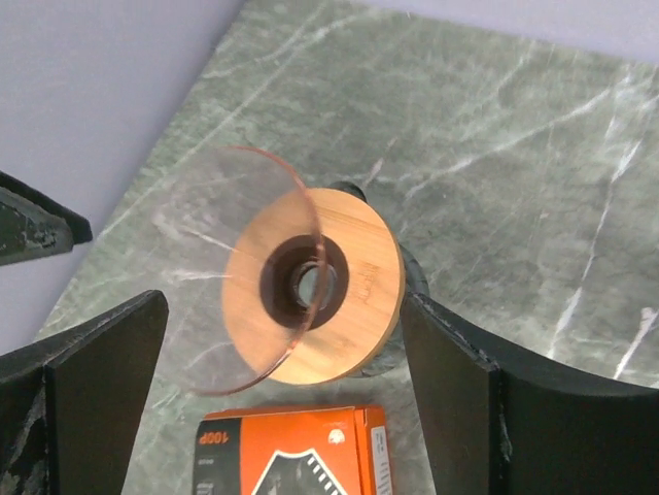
- How far is the round wooden collar @ (345,337) from the end of the gripper fingers?
A: 105.3 cm B: 10.8 cm C: 49.3 cm D: 23.1 cm
- B
